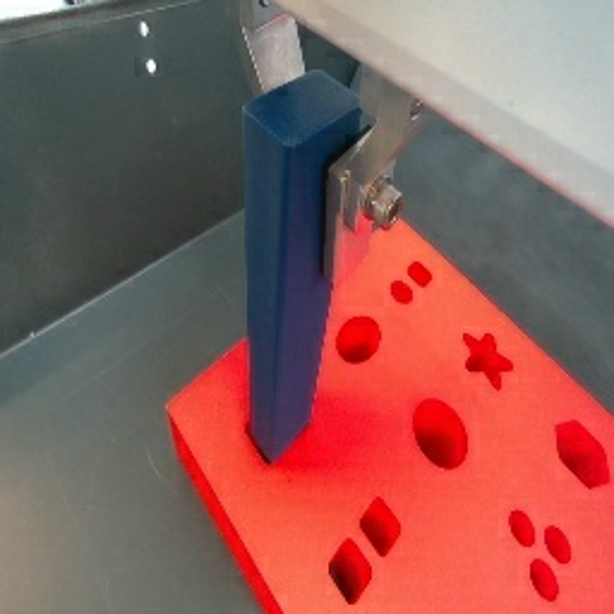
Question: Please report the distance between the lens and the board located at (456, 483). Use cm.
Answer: About 21.8 cm from the camera.

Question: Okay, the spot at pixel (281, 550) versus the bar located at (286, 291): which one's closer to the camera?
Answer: The bar located at (286, 291) is nearer.

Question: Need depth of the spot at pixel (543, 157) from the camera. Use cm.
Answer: Depth: 6.7 cm.

